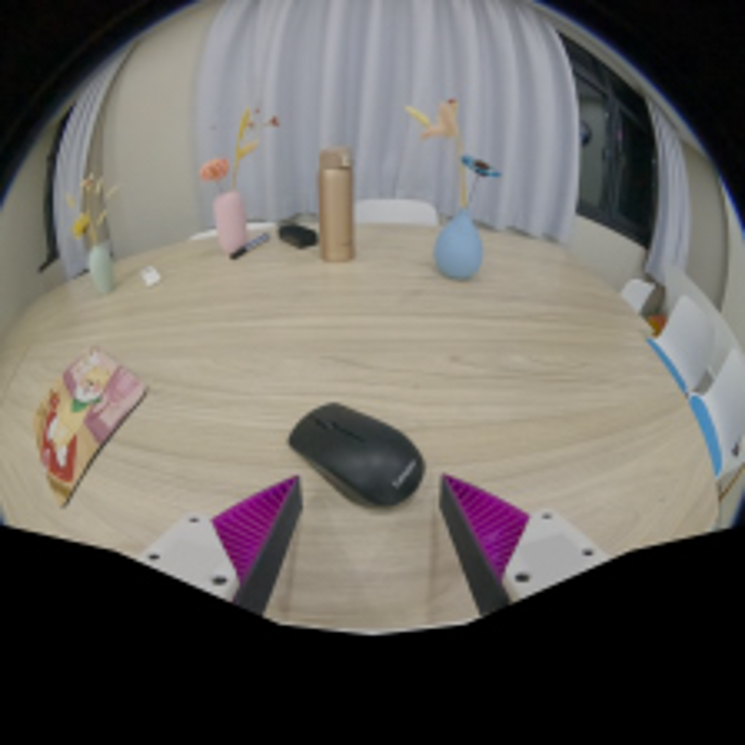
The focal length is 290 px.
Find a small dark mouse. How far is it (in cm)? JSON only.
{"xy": [374, 463], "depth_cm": 18.9}
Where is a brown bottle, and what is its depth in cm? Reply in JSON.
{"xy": [334, 167], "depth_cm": 39.5}
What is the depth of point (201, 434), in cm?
23.0
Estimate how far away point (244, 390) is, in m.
0.27
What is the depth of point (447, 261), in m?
0.45
